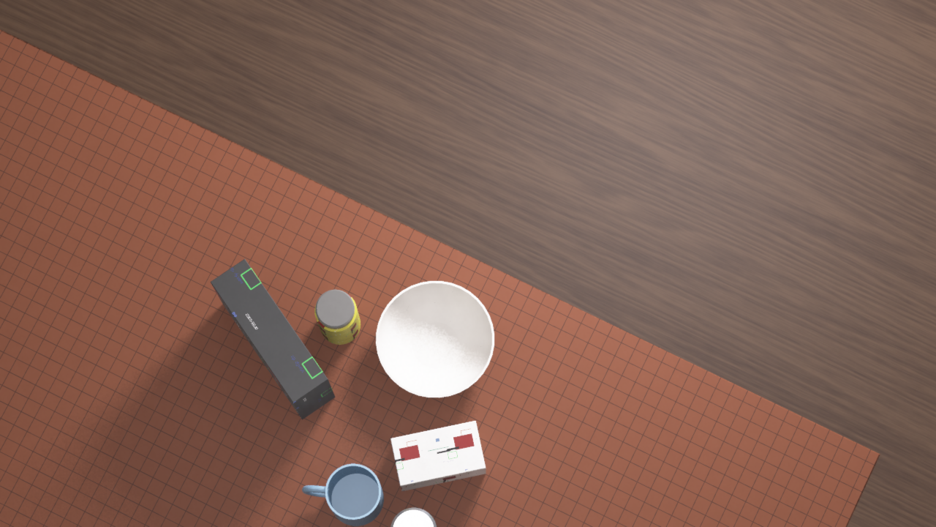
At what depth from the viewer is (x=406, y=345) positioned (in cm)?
345.4

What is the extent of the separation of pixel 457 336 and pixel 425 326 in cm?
4.9

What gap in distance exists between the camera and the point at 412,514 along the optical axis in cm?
328.4

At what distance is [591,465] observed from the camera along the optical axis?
342.0 cm

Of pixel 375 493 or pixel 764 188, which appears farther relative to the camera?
pixel 764 188

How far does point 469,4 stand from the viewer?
435.4 centimetres

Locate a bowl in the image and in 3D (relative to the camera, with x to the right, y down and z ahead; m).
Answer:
(435,339), at (-0.048, 0.112, 3.457)

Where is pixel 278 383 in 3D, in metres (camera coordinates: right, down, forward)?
(-0.270, 0.171, 3.325)

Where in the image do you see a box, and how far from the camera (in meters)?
(438, 456), 3.356 meters

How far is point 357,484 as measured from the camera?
3.412 metres

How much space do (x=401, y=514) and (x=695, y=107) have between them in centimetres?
131.4

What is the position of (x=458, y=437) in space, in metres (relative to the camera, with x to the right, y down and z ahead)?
(-0.013, 0.250, 3.361)

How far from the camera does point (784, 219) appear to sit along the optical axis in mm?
4263

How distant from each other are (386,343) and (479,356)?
0.453 feet

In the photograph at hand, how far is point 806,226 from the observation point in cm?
426.0

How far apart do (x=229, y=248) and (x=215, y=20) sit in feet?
3.176

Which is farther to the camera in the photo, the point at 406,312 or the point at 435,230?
the point at 435,230

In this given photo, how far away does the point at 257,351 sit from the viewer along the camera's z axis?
3.358 m
